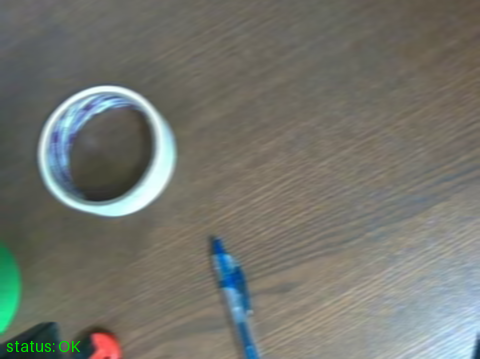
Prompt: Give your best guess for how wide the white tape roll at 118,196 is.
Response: 9.0 cm

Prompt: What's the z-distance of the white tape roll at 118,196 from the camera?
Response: 28.9 cm

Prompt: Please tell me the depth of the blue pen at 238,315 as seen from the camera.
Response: 28.8 cm

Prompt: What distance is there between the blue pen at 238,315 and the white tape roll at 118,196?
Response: 11.3 cm

